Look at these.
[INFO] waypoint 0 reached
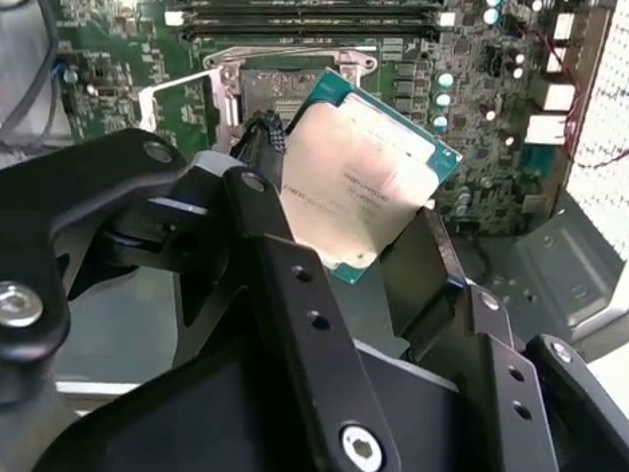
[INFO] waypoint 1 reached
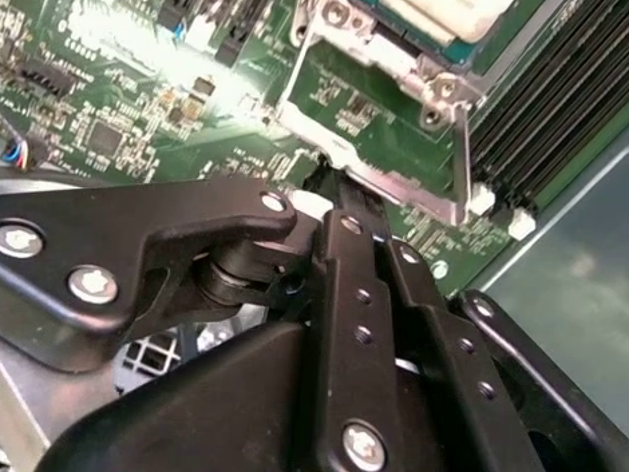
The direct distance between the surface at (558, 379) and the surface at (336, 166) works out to 8.4cm.
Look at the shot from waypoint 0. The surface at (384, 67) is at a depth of 31.4cm.
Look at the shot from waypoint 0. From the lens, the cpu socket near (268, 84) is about 31.7cm away.
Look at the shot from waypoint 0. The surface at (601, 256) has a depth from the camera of 26.6cm.
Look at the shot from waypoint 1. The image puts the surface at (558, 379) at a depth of 11.2cm.
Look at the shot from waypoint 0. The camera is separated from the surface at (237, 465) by 6.3cm.
